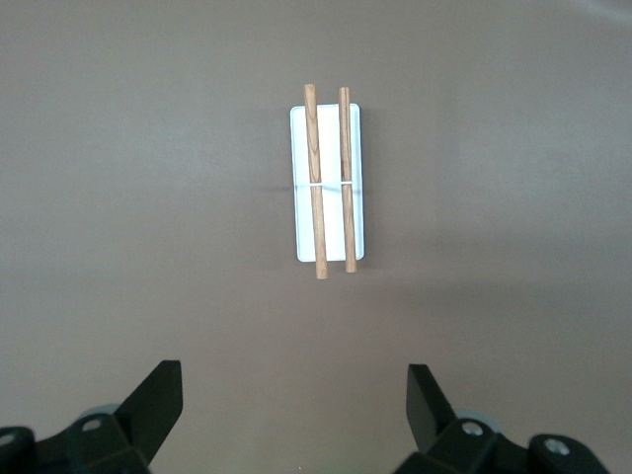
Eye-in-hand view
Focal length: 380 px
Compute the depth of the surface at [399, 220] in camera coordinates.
60.7 centimeters
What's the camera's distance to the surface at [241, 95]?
58.7 centimeters
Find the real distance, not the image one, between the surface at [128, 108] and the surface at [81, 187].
14.9 centimeters
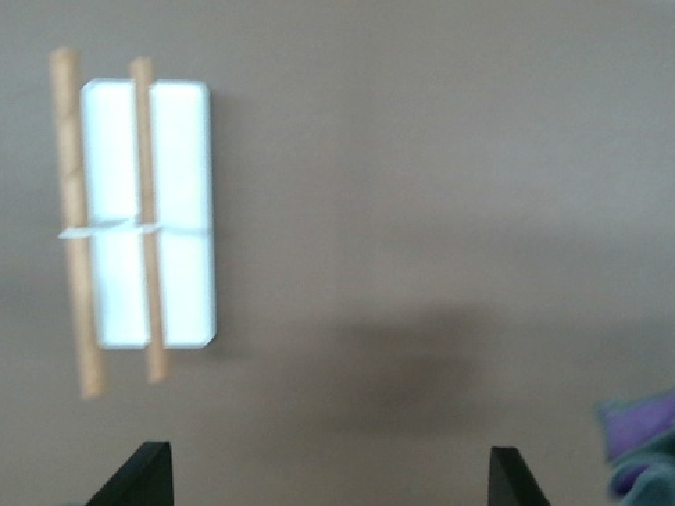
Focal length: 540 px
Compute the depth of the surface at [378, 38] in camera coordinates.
49.5 centimeters
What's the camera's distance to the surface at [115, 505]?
11.7 centimeters
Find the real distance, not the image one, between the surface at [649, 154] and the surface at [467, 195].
18.6 centimeters
